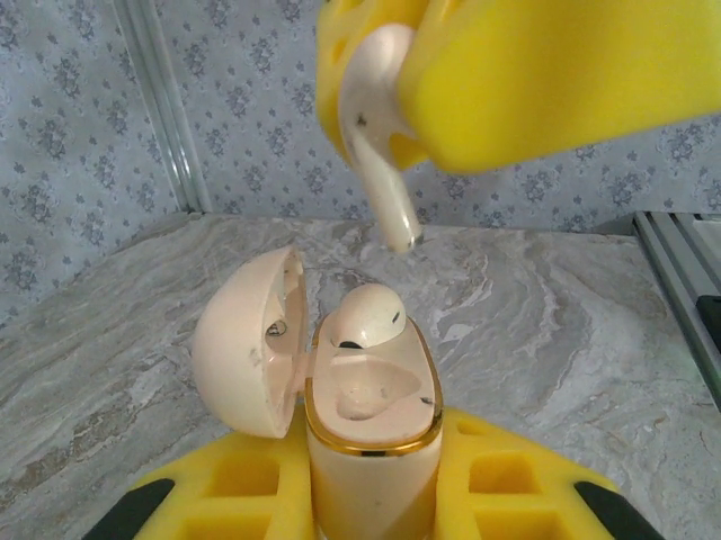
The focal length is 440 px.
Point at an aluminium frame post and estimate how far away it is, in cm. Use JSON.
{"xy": [169, 111], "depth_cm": 72.8}
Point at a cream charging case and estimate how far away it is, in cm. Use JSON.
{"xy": [372, 449], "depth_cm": 6.0}
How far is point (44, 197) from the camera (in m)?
0.562
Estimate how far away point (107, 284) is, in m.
0.563
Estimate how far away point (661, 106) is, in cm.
5.0
